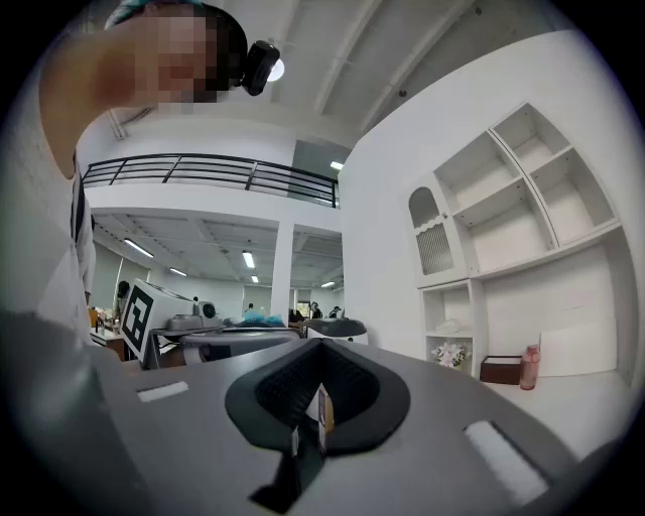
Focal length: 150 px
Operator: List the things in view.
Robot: Person, gripper, white shelves, flowers, pink bottle, dark brown box, black railing, ceiling lights, black-and-white marker
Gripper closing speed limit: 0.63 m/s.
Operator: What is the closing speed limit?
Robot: 0.63 m/s
Operator: What's the distance between the surface at (328, 310) and the surface at (207, 200)?
Robot: 4.78 m
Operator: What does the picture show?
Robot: A fisheye view from a gripper in a large white indoor space, with a person with a blurred face leaning in at the upper left and white shelving on the right.
